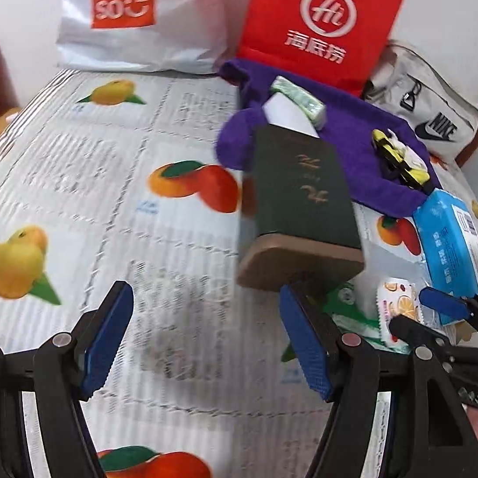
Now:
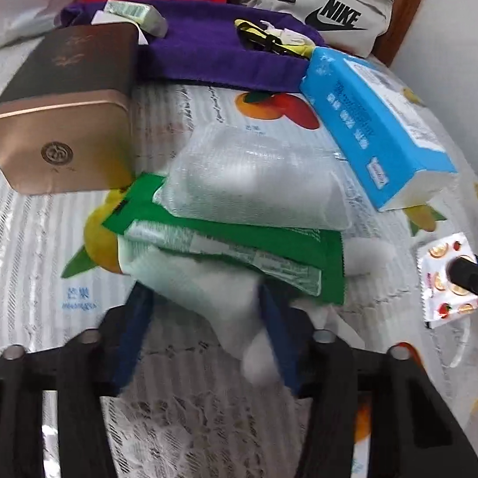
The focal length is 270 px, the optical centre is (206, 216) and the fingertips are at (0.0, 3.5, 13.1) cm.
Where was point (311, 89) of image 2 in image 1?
[422, 220]
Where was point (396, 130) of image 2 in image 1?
[471, 277]
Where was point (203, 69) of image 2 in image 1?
[361, 193]
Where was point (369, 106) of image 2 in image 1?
[460, 254]
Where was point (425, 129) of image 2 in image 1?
out of view
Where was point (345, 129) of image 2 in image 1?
[438, 263]
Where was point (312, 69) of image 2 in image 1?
[428, 206]
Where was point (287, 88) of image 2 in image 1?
[406, 214]
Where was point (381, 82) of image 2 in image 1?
[469, 226]
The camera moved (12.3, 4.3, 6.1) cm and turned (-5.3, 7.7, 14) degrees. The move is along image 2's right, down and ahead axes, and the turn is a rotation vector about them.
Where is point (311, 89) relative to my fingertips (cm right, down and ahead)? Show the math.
Match in image 1: (422, 220)
Lens distortion: too large to triangulate
Estimated depth ≈ 23.0 cm
Right of the camera ≈ 10.3 cm
Down from the camera ≈ -12.6 cm
From the fingertips = (right, down, depth) − fingertips = (10.3, -12.6, 23.0) − (0.0, 3.5, 13.1) = (10.3, -16.1, 9.9) cm
Between the fingers? no
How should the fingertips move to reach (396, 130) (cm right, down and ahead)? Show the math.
Match in image 1: (471, 277)
Lens distortion: too large to triangulate
Estimated depth ≈ 15.0 cm
Right of the camera ≈ 13.5 cm
Down from the camera ≈ -6.1 cm
From the fingertips = (right, down, depth) − fingertips = (13.5, -6.1, 15.0) − (0.0, 3.5, 13.1) = (13.5, -9.6, 1.9) cm
Between the fingers? no
